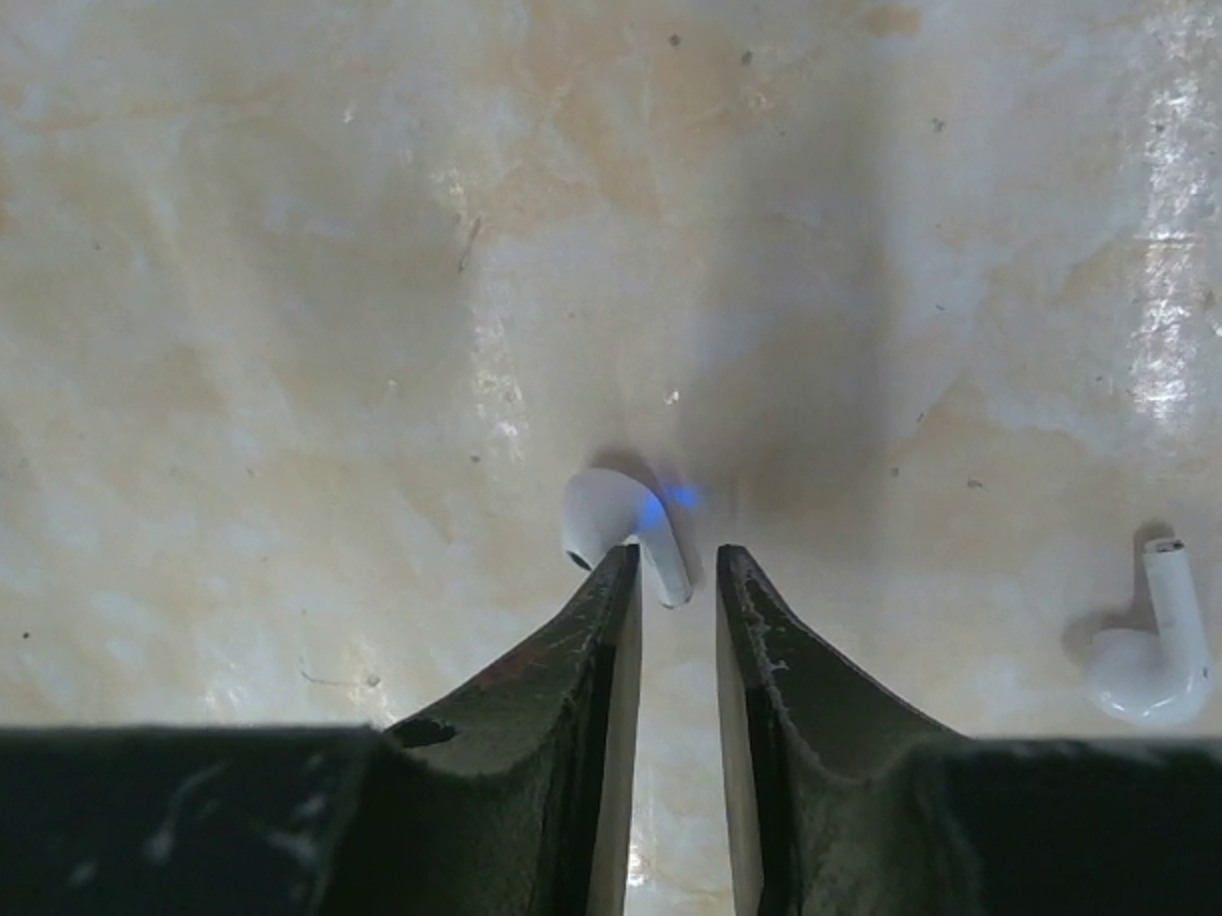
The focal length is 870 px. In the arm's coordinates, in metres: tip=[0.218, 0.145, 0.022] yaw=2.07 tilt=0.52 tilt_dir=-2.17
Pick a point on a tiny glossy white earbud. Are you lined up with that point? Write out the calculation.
Tiny glossy white earbud: pixel (621, 523)
Spot straight below the gripper: (695, 531)
Offset right in the picture ≈ -0.014 m
Offset up in the picture ≈ 0.001 m
Picture right, in the arm's axes = (cos(yaw), sin(yaw)) = (cos(2.07), sin(2.07)) = (-0.479, 0.878)
Picture up, in the arm's axes = (-sin(yaw), cos(yaw)) = (-0.878, -0.479)
Move = offset right * picture right + offset up * picture up = -0.014 * (-0.479, 0.878) + 0.001 * (-0.878, -0.479) = (0.006, -0.013) m
New position = tip + move = (0.218, 0.145) + (0.006, -0.013) = (0.224, 0.132) m
Length of the move = sqrt(0.006^2 + (-0.013)^2) = 0.014 m
Lined up (within 0.02 m)? 0.014 < 0.02, so yes
